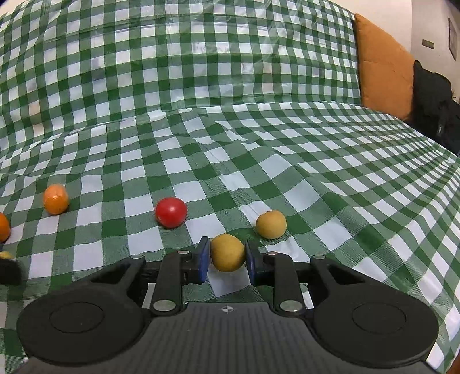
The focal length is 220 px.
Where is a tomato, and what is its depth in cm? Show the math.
Pixel: (170, 212)
Edges: (154, 213), (187, 213)
Apparent span = 187 - 154 = 33 px
Real span ≈ 3.1 cm
Depth = focal length × real span / apparent span = 220 × 3.1 / 33 = 20.7 cm
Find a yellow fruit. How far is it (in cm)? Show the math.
Pixel: (271, 223)
Edges: (256, 232), (285, 218)
Apparent span = √((285 - 256)² + (232 - 218)²) = 32 px
Real span ≈ 2.9 cm
Depth = focal length × real span / apparent span = 220 × 2.9 / 32 = 19.9 cm
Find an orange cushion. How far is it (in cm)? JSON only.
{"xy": [382, 80], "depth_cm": 57.2}
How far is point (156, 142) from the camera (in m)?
0.327
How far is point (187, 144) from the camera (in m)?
0.318
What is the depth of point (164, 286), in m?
0.067
